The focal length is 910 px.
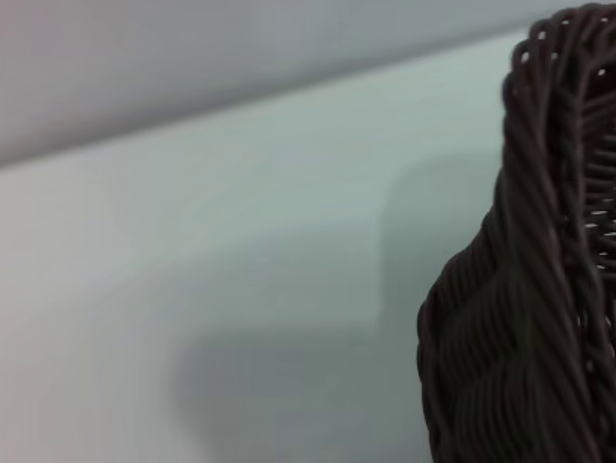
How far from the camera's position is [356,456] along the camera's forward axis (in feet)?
1.076

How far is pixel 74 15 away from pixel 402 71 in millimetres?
147

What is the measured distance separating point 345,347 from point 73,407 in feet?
0.336

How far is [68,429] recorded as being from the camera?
0.340 metres

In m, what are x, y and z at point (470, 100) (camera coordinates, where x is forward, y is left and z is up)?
(0.404, -0.072, 0.058)

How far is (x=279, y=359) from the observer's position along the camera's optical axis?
1.146 feet

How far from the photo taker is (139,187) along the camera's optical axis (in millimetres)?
391

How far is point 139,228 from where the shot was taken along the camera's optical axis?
0.381 meters

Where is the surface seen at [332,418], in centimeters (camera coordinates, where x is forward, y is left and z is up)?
(33.6, -0.9, -6.8)

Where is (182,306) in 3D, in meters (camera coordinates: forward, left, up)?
(0.362, 0.049, -0.029)

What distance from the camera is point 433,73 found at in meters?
0.412

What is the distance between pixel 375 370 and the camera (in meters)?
0.345

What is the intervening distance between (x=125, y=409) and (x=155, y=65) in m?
0.136

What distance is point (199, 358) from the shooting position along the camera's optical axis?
351mm

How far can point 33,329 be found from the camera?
1.187 feet

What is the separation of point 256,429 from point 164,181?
11.6cm

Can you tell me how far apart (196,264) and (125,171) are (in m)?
0.056

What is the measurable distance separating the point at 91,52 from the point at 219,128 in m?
0.068
